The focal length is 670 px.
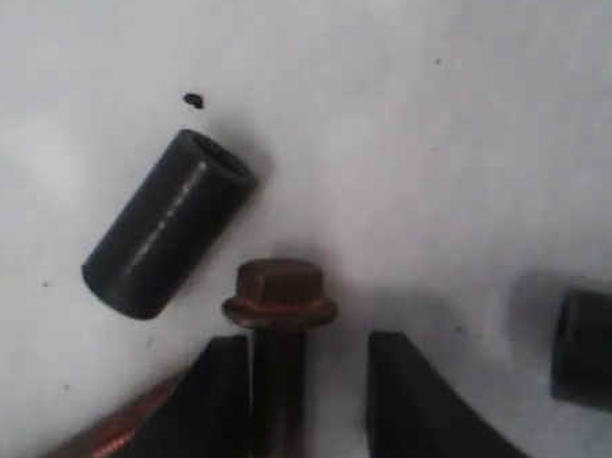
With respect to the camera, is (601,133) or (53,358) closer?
(601,133)

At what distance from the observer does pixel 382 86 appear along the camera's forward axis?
0.117 meters

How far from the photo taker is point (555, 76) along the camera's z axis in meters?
0.110

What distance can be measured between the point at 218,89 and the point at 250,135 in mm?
11

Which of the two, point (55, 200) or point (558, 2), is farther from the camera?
point (55, 200)

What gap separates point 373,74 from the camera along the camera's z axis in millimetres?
117

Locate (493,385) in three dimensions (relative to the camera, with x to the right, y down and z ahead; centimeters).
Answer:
(3.2, 2.7, 11.7)

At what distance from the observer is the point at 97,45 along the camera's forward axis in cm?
13.1

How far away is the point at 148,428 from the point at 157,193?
0.042 m

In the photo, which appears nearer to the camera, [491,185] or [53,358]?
[491,185]

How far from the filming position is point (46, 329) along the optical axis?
0.454 ft

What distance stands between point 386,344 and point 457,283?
1.7cm

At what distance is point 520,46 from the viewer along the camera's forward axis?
0.111 metres

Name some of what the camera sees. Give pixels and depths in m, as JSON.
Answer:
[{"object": "white sheet", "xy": [476, 68], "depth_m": 0.113}, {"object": "bolt", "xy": [278, 362], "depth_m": 0.115}, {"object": "matte black cylindrical sleeve", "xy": [169, 222], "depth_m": 0.114}]

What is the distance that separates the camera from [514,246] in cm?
11.4

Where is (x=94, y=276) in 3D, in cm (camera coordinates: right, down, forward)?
(-3.7, 0.8, 11.8)

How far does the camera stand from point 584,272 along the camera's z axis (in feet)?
0.365
